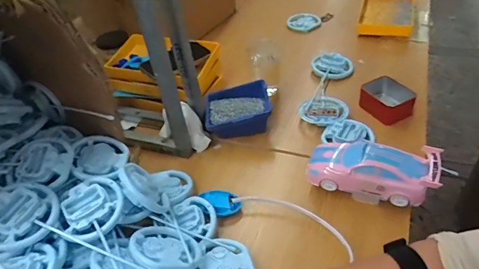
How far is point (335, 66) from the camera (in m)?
0.86
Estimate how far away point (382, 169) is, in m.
0.58
